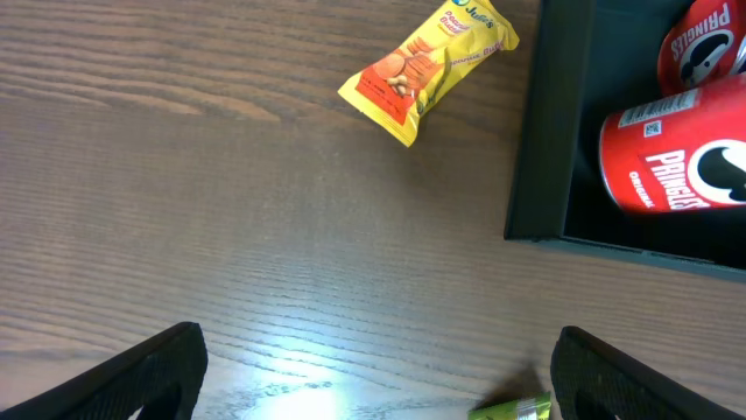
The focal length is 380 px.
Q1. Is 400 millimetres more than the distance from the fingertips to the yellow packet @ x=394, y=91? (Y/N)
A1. Y

